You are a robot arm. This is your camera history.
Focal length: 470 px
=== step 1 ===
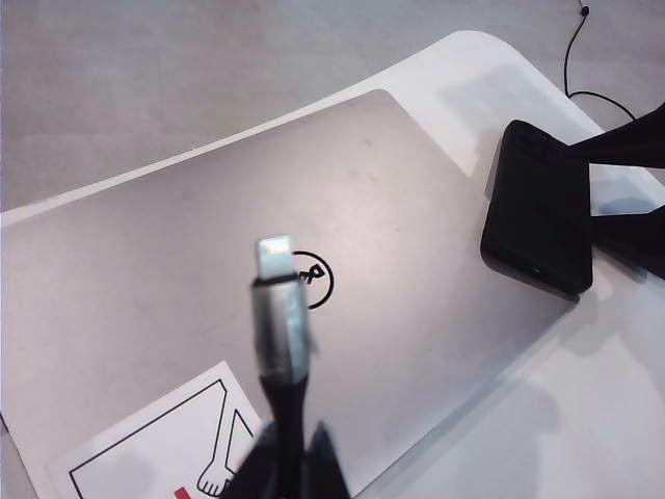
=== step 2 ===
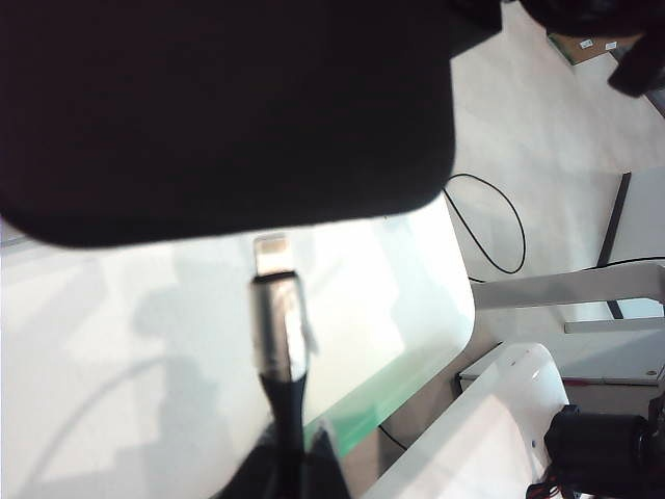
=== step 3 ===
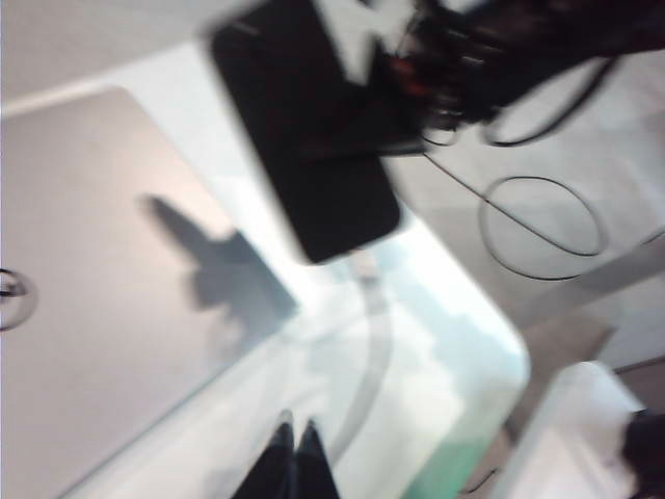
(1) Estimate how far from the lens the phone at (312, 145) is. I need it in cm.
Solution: 28.8 centimetres
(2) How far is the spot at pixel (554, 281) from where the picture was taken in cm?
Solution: 149.4 centimetres
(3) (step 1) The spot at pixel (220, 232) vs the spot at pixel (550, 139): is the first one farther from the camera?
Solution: no
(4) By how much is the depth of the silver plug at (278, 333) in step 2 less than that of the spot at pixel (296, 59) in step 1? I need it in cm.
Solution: 137.7 centimetres
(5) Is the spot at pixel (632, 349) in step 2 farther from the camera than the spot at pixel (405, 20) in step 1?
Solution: no
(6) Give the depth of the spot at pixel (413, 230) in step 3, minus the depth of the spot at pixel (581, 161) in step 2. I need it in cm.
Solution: -196.5 centimetres
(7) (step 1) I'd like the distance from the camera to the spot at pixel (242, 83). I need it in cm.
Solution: 136.4 centimetres
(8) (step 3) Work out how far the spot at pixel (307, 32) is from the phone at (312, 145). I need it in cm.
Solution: 6.3 centimetres
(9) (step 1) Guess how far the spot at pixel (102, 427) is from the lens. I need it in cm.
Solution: 22.9 centimetres
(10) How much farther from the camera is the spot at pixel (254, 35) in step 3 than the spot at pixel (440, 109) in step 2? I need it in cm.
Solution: 19.2 centimetres
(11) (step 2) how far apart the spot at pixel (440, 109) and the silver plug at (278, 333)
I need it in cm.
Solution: 5.0 centimetres
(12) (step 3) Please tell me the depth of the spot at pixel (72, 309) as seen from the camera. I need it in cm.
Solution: 29.5 centimetres
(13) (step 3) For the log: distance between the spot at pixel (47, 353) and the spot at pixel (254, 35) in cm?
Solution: 22.3 centimetres
